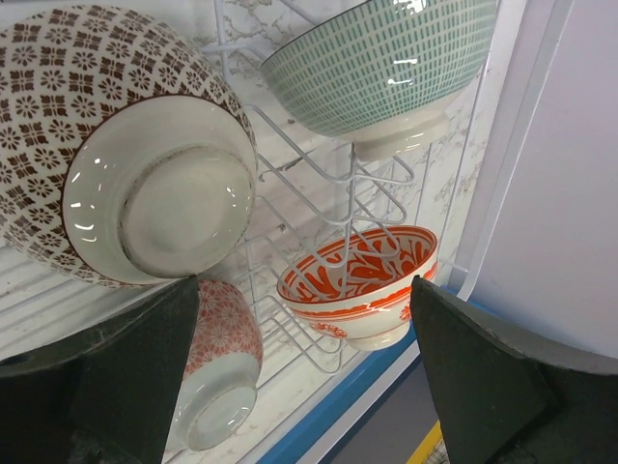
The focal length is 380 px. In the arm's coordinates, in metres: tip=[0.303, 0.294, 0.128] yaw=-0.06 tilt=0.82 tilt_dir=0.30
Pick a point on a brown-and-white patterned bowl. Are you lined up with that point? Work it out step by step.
Brown-and-white patterned bowl: pixel (127, 140)
Spot straight below the gripper: (159, 189)
Error right in the image ≈ -0.039 m
Error up in the image ≈ 0.062 m
Image right, in the arm's axes = (cos(yaw), sin(yaw)) = (cos(-0.06), sin(-0.06)) = (0.998, -0.060)
Image up, in the arm's axes = (-sin(yaw), cos(yaw)) = (0.060, 0.998)
Move = error right × image right + error up × image up = -0.039 × (0.998, -0.060) + 0.062 × (0.060, 0.998) = (-0.035, 0.064) m
New position = tip + move = (0.303, 0.294) + (-0.035, 0.064) = (0.268, 0.358) m
Distance to move = √((-0.035)² + 0.064²) = 0.073 m
Lined up (within 0.02 m)? 0.073 ≥ 0.02, so no
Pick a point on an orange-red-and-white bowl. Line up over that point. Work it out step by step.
Orange-red-and-white bowl: pixel (368, 313)
Spot straight below the gripper: (159, 189)
Error right in the image ≈ 0.055 m
Error up in the image ≈ -0.060 m
Image right, in the arm's axes = (cos(yaw), sin(yaw)) = (cos(-0.06), sin(-0.06)) = (0.998, -0.060)
Image up, in the arm's axes = (-sin(yaw), cos(yaw)) = (0.060, 0.998)
Move = error right × image right + error up × image up = 0.055 × (0.998, -0.060) + (-0.060) × (0.060, 0.998) = (0.051, -0.063) m
New position = tip + move = (0.303, 0.294) + (0.051, -0.063) = (0.354, 0.231) m
Distance to move = √(0.051² + (-0.063)²) = 0.081 m
Lined up before the move (within 0.02 m)? 0.081 ≥ 0.02, so no
